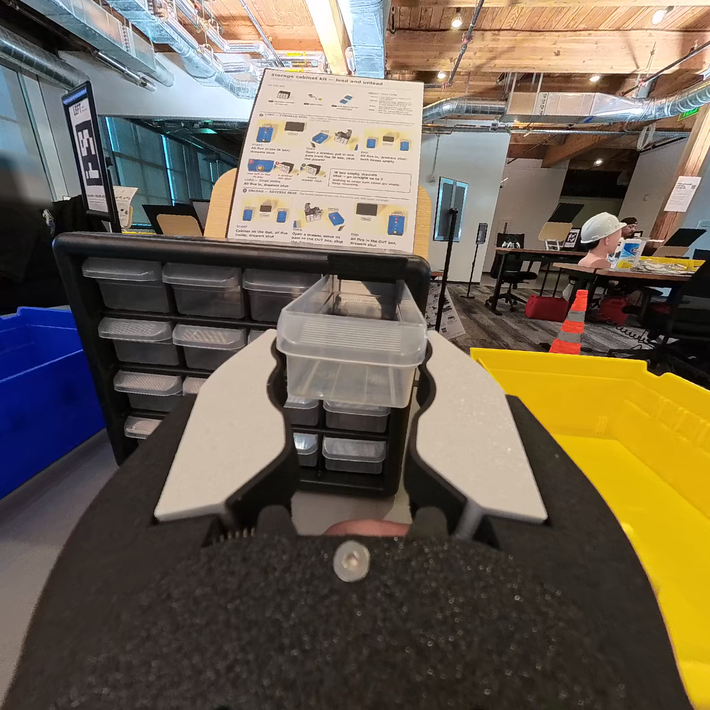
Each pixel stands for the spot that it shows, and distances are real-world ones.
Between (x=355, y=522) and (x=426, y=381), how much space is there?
7.71 inches

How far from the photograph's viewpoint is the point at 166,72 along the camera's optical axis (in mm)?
4156

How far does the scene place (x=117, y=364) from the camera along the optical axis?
253mm

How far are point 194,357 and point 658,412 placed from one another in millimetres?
486

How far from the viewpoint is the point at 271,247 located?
20.4 centimetres

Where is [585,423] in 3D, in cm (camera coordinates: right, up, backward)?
(30.0, -8.9, -38.9)

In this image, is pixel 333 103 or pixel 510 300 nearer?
pixel 333 103

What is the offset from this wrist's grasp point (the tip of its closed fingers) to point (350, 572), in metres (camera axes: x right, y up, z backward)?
(0.000, -0.048, 0.091)

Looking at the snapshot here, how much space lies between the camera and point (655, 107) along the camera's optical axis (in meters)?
4.040

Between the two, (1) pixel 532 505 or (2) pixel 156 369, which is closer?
(1) pixel 532 505

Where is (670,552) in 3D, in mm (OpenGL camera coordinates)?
(258, -162, -244)

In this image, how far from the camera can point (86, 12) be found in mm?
3055

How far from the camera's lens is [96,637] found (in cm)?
4.4

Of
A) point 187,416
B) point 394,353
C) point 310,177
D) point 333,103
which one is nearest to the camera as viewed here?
point 187,416

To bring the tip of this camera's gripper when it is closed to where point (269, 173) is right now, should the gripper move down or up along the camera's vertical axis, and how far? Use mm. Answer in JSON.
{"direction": "up", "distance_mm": 276}

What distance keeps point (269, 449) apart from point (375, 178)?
1.622 ft

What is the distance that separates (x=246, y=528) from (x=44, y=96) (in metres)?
7.410

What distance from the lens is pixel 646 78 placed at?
4.094m

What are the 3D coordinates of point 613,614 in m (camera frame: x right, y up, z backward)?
(0.041, -0.041, -0.047)

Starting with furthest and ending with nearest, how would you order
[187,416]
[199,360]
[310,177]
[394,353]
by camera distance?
[310,177]
[199,360]
[394,353]
[187,416]

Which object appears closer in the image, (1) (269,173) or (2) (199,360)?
(2) (199,360)

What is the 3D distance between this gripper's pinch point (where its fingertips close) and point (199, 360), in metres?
0.166

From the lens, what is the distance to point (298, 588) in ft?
0.151

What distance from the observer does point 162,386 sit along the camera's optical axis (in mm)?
249

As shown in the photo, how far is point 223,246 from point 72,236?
0.106 meters

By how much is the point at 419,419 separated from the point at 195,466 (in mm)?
56

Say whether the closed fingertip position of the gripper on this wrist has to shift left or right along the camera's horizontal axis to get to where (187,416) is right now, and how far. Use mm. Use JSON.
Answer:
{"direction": "left", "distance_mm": 45}
